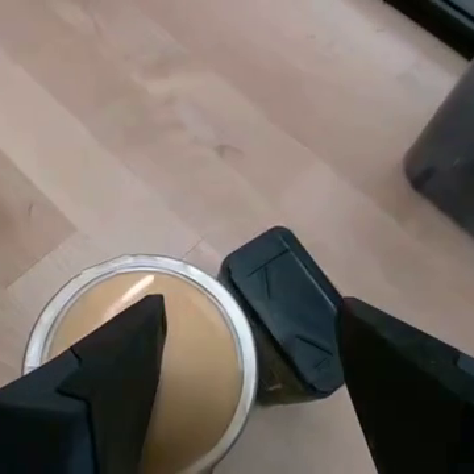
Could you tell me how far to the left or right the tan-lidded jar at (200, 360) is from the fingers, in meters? Left 0.012 m
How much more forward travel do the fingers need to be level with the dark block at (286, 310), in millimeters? 33 mm
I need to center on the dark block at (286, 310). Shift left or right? Right
